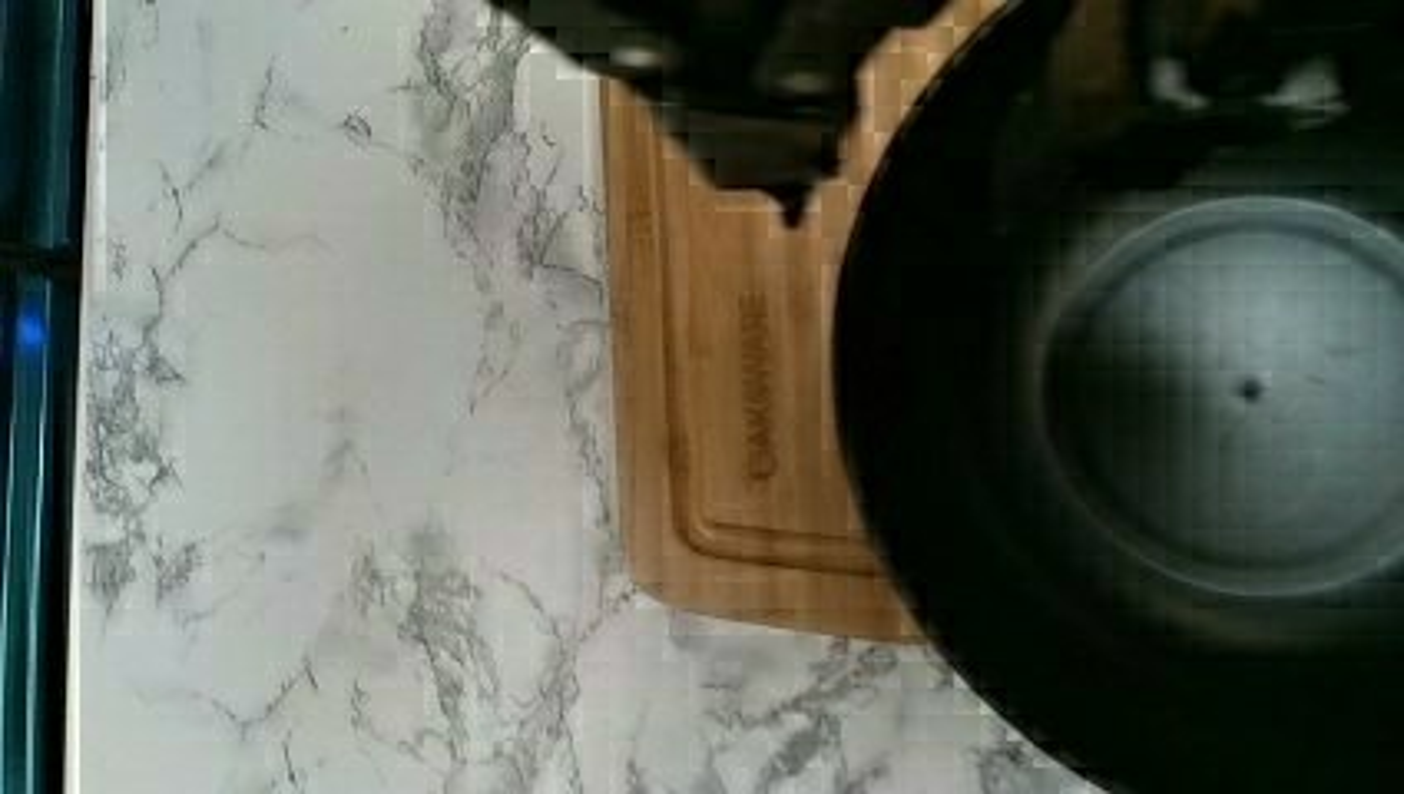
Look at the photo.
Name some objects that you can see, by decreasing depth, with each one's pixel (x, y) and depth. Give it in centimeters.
1. wooden cutting board: [736, 501], 26.2 cm
2. black pan: [1124, 421], 24.0 cm

